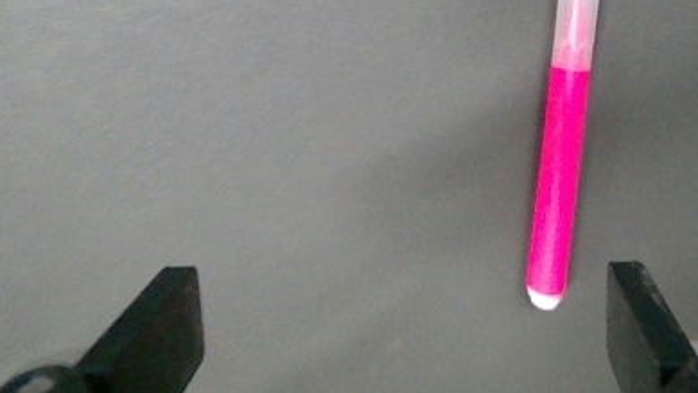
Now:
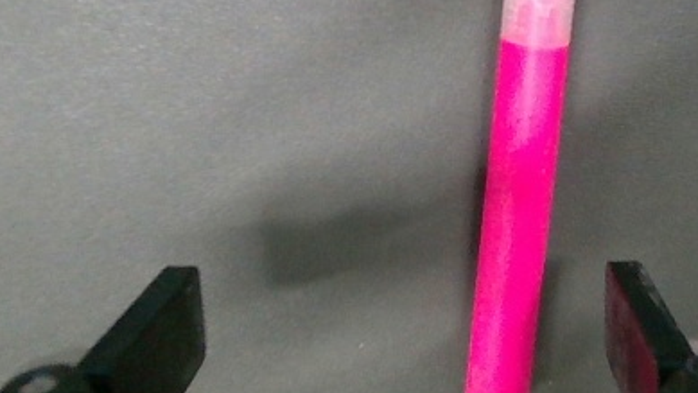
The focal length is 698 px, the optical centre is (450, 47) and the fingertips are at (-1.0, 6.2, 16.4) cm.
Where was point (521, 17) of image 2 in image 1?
[563, 53]
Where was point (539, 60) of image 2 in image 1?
[574, 77]
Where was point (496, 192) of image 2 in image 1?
[548, 153]
